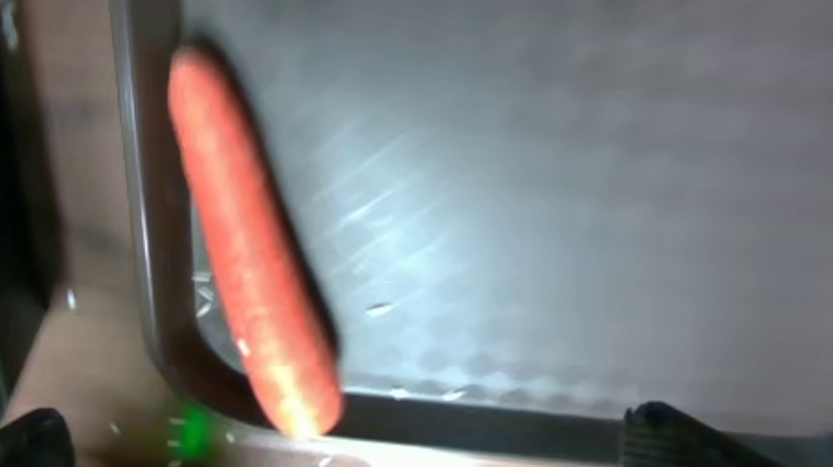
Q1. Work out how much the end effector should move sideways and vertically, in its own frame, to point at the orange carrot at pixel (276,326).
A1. 2.3 centimeters left; 4.2 centimeters down

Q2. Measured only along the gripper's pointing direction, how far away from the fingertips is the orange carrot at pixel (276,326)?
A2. approx. 8.9 centimeters

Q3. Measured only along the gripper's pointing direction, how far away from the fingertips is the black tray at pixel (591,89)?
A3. approx. 10.0 centimeters

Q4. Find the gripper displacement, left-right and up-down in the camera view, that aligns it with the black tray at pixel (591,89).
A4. 7.0 centimeters right; 3.3 centimeters up

